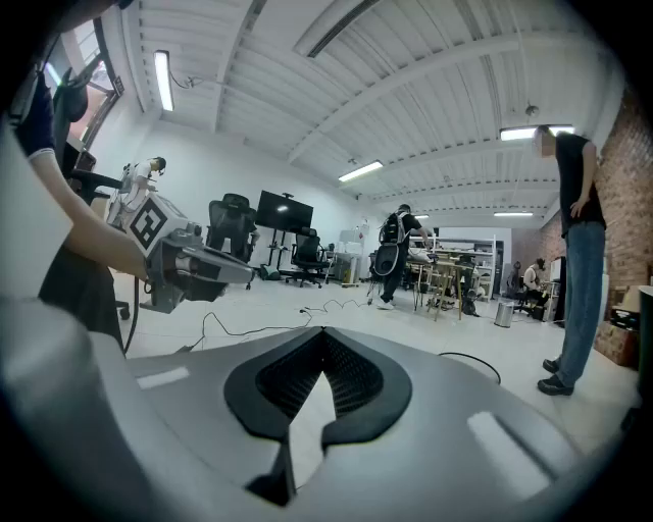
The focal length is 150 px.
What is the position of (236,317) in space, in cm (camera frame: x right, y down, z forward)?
(-67.4, 46.8, 102.3)

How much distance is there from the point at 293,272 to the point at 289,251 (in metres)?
0.513

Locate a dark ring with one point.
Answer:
[470,359]

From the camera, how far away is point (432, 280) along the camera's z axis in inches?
180.79

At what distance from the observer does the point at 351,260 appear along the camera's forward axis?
12.332ft

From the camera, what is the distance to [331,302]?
1.970 m

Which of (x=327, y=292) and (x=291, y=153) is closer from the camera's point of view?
(x=327, y=292)

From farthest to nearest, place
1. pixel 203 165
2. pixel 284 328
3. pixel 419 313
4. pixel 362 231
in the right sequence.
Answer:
pixel 362 231 > pixel 203 165 > pixel 419 313 > pixel 284 328

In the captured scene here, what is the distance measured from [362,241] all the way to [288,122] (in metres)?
3.382

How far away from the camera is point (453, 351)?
84.9 centimetres

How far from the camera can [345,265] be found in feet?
13.710

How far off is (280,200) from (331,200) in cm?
179.5

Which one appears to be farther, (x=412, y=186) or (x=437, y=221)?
(x=437, y=221)

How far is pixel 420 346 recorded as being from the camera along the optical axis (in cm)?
96.6

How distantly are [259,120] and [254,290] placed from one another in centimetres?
306.3

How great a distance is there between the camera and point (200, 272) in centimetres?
18.1

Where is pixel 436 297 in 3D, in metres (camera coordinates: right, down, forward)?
(1.525, 0.575, 1.825)

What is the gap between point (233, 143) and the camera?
260.6cm
